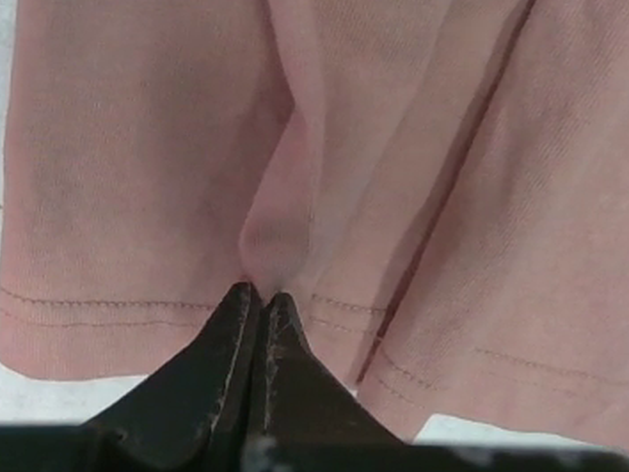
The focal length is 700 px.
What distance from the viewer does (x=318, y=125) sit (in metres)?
0.148

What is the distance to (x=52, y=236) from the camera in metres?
0.158

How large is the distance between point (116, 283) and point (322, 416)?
0.100 meters

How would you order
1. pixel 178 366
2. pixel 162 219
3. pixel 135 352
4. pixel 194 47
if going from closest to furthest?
pixel 178 366
pixel 194 47
pixel 162 219
pixel 135 352

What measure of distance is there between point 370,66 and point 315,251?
4.4cm

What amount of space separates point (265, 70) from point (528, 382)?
11.8 centimetres

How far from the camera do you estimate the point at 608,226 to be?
0.170 meters

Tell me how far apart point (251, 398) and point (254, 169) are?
78 mm

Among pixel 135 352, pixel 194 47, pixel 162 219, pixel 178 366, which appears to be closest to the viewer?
pixel 178 366

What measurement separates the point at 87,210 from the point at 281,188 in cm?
4.4

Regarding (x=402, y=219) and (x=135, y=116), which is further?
(x=402, y=219)

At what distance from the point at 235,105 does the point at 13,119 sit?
0.046 meters

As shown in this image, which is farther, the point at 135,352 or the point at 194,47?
the point at 135,352

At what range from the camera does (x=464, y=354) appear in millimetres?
190

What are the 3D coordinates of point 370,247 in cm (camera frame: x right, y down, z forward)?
(1.4, 0.3, 17.3)

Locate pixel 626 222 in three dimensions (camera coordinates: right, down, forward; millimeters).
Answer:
(75, -3, 170)

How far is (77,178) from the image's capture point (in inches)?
5.94

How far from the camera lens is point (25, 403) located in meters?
0.200

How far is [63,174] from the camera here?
150 millimetres

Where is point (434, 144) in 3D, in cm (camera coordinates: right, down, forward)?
(2.6, -2.0, 15.6)

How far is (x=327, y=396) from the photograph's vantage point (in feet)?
0.290

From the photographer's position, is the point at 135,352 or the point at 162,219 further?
the point at 135,352

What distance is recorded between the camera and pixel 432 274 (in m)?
0.177
